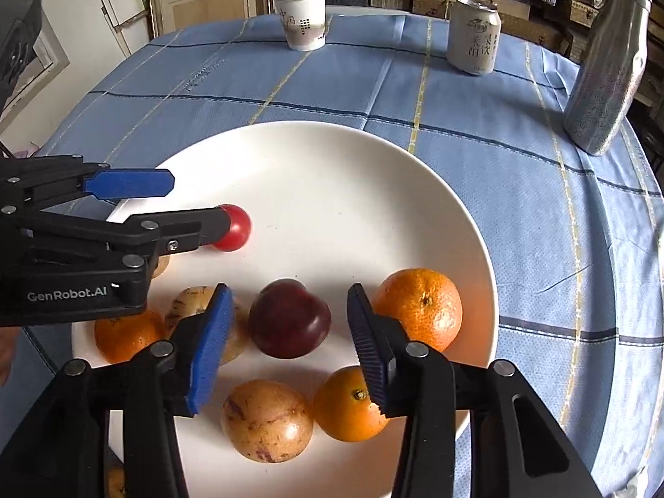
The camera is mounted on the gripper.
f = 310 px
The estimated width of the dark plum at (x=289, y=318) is 3.6 cm.
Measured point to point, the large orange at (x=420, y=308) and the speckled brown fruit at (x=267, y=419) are 8.2 cm apart.
